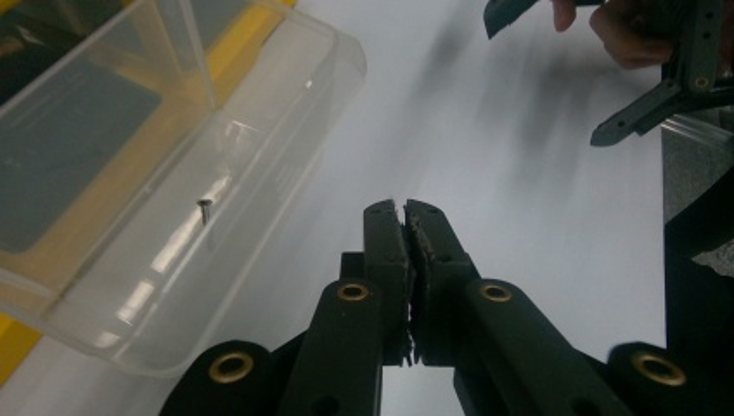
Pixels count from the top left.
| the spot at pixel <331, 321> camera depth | 2.5 inches. |
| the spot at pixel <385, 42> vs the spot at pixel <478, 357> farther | The spot at pixel <385, 42>. |
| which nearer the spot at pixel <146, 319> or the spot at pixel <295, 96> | The spot at pixel <146, 319>. |
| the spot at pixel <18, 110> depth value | 4.1 inches. |
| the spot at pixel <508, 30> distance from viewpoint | 12.2 inches. |
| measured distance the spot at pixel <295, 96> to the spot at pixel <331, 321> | 8.4 inches. |
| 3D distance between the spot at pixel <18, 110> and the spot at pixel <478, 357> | 5.3 inches. |
